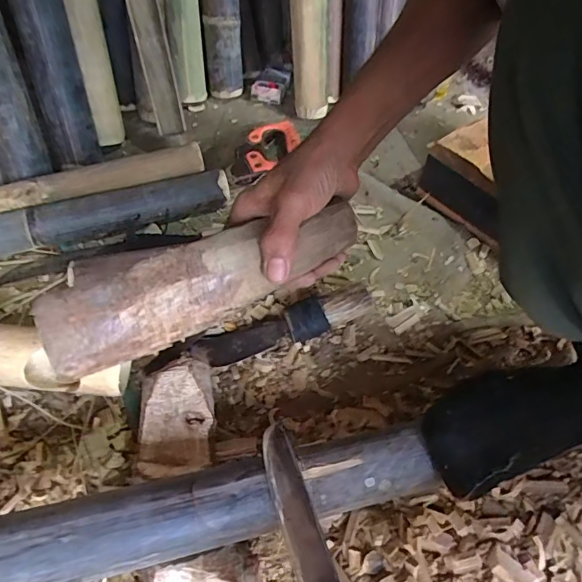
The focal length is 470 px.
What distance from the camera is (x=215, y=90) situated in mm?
894

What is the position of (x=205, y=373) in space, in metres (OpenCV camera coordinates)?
(-0.093, 0.089, 0.507)

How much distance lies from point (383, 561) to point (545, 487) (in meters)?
0.192

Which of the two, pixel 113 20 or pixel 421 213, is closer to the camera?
pixel 421 213

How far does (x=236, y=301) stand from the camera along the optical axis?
0.358m

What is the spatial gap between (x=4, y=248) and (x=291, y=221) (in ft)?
1.545

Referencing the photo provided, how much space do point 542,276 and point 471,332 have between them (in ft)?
0.957

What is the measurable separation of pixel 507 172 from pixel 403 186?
1.554 ft

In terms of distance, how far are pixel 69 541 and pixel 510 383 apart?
0.402 metres

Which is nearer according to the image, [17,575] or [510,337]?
[17,575]

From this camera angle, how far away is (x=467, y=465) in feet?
1.354

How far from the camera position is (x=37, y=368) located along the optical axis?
514 mm

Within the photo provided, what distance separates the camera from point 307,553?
0.348 m

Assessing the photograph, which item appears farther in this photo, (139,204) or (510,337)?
(139,204)

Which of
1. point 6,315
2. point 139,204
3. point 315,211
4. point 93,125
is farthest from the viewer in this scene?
point 93,125

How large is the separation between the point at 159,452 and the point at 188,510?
9.7 cm

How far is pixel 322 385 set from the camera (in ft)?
1.817

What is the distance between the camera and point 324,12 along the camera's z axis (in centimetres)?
78.5

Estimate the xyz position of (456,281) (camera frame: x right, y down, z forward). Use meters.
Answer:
(0.231, -0.013, 0.654)

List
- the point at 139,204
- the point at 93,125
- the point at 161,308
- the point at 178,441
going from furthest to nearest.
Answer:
the point at 93,125, the point at 139,204, the point at 178,441, the point at 161,308

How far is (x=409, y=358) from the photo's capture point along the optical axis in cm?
57.1

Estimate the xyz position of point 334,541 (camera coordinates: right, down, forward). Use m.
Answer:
(0.042, 0.241, 0.449)

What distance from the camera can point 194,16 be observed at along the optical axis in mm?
826
